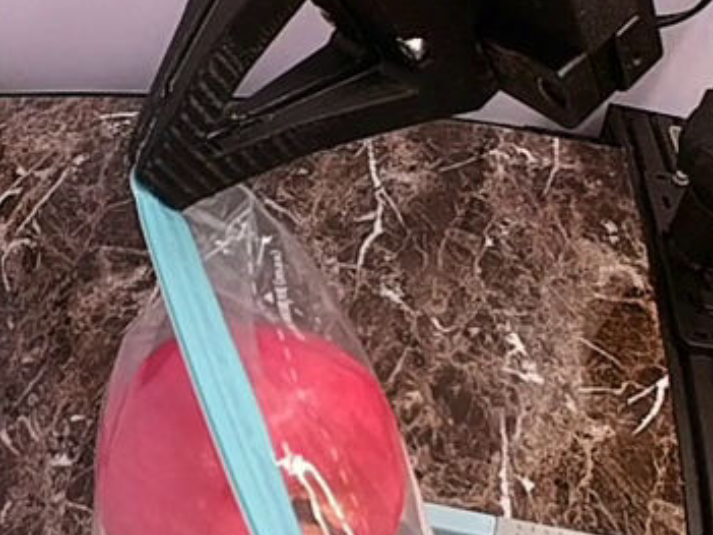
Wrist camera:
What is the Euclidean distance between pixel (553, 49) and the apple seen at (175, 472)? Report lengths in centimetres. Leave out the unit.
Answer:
11.8
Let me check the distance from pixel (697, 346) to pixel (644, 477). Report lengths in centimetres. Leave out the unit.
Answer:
11.5
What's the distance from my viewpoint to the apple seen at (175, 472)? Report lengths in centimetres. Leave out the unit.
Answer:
14.2
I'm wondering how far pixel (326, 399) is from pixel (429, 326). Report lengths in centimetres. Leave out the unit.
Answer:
31.4
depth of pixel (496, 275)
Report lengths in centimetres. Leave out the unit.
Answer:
49.8
